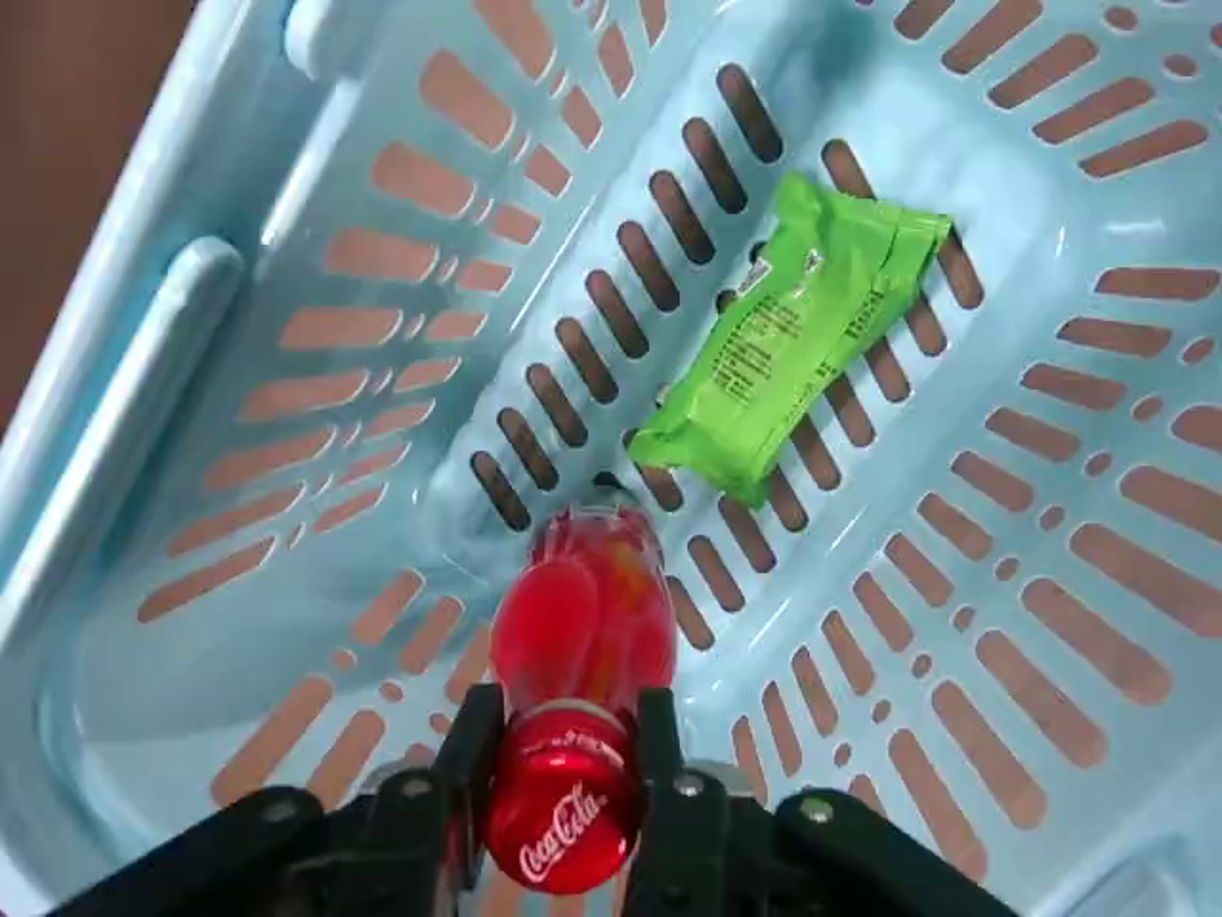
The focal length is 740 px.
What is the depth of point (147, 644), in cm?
17.5
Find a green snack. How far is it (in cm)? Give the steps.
Position in the image: (793, 337)
Edge pixels: (707, 480), (874, 199)
Apparent span = √((874 − 707)² + (480 − 199)²) = 327 px
Real span ≈ 11.4 cm
Distance = focal length × real span ÷ apparent span = 740 × 11.4 ÷ 327 = 25.8 cm
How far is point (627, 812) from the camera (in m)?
0.125
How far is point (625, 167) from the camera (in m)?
0.274
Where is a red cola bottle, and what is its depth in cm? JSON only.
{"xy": [579, 642], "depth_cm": 16.7}
